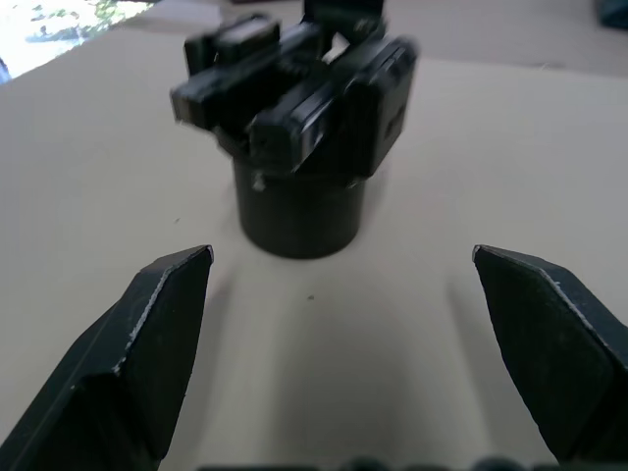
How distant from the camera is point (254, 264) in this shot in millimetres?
135

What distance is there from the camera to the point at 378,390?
103mm

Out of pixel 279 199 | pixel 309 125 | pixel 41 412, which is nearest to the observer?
pixel 41 412

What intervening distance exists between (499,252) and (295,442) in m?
0.07

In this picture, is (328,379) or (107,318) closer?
(107,318)

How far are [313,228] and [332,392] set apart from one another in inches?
2.08

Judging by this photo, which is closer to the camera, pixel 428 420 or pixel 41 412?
pixel 41 412

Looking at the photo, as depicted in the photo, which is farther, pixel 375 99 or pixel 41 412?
pixel 375 99

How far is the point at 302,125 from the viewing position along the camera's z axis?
8.0 cm

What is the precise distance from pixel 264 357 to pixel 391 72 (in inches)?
3.28

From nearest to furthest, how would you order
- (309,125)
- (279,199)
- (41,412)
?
(41,412), (309,125), (279,199)

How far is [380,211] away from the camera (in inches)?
6.25

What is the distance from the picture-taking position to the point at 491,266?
92mm

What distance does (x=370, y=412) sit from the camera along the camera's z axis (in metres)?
0.10

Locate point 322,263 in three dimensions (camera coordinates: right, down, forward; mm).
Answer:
(4, 10, 137)

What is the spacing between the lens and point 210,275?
131 millimetres

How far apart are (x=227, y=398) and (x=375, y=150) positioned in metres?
0.08

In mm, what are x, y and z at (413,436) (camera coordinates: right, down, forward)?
(26, 50, 94)

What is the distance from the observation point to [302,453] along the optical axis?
0.297 feet

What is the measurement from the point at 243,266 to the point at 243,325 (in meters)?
0.02

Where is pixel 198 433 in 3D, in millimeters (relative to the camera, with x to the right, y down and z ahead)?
(-27, 48, 93)

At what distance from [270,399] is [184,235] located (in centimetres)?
7.2

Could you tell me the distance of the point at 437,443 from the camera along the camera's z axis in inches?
3.64
